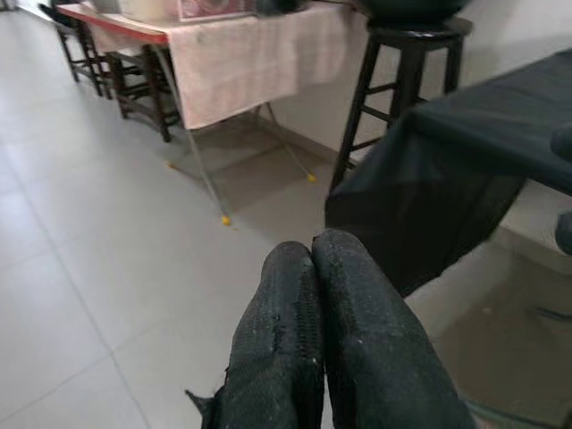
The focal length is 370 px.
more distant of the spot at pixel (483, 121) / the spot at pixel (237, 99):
spot at pixel (237, 99)
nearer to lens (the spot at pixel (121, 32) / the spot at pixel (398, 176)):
spot at pixel (398, 176)
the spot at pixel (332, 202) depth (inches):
15.6
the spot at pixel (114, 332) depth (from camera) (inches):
35.6
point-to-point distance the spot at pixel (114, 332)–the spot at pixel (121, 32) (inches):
28.6
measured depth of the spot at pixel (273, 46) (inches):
33.5
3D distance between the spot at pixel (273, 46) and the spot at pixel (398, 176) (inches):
24.7
